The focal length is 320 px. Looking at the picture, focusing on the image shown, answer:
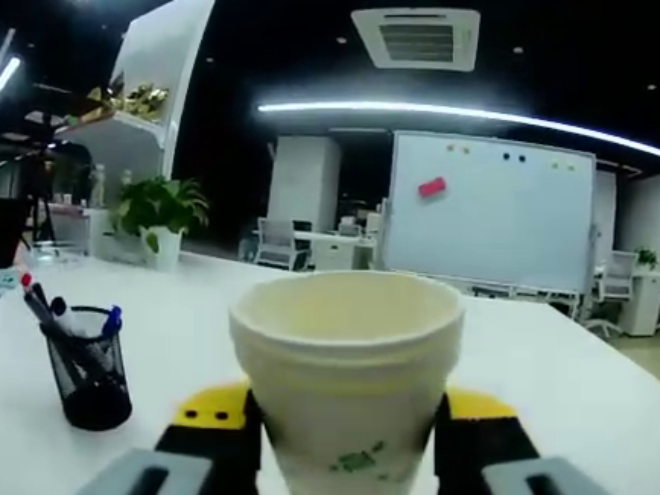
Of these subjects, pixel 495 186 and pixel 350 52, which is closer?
pixel 495 186

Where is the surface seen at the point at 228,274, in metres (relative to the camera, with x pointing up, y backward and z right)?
(-0.091, -1.044, -0.342)

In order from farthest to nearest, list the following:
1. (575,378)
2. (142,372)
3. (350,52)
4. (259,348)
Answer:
(350,52) > (575,378) > (142,372) > (259,348)

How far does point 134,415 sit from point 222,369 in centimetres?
15.4

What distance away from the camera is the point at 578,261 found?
101.3cm

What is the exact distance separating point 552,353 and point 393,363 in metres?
0.622

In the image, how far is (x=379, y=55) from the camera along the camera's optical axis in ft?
8.118

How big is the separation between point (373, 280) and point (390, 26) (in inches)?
100.54

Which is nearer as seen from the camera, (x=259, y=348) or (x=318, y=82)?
(x=259, y=348)

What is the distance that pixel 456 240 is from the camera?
47.18 inches

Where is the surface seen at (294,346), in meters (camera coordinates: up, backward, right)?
(-0.021, -0.065, -0.008)

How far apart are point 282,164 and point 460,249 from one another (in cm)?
516.2

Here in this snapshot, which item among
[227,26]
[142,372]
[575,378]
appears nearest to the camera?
[142,372]

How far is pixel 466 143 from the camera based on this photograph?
1177mm

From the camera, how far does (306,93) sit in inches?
154.01

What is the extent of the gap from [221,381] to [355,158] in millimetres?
5988

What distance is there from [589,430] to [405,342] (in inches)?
15.01

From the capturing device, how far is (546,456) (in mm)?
212

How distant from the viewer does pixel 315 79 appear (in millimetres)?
3513

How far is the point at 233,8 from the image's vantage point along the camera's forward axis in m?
2.127

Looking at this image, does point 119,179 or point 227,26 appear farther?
point 227,26

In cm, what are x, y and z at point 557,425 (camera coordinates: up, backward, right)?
(-21.4, -26.0, 25.9)

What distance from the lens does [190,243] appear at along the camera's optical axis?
4.421 meters
